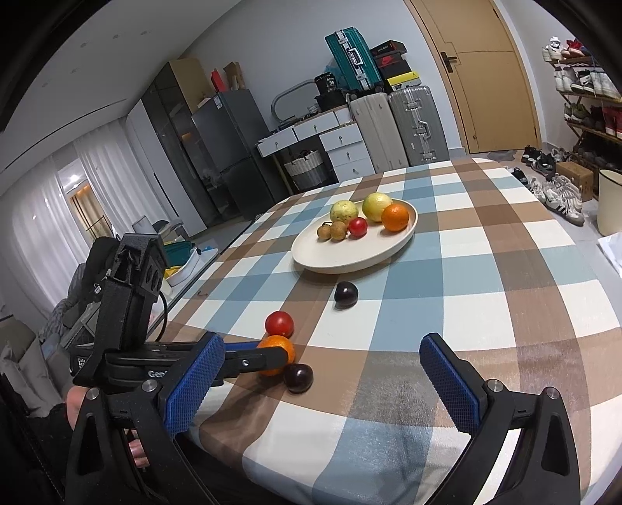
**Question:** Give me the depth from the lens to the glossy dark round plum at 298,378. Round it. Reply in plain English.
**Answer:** The range from the camera to the glossy dark round plum at 298,378 is 7 inches.

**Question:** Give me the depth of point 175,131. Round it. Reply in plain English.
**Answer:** The range from the camera to point 175,131 is 91 inches.

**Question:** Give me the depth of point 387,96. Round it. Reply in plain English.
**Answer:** The range from the camera to point 387,96 is 66 inches.

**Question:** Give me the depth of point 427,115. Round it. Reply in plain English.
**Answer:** The range from the camera to point 427,115 is 64 inches.

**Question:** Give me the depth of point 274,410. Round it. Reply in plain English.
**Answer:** The range from the camera to point 274,410 is 7 inches.

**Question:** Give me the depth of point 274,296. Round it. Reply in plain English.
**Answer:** The range from the camera to point 274,296 is 13 inches.

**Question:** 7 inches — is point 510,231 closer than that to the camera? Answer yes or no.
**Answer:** No.

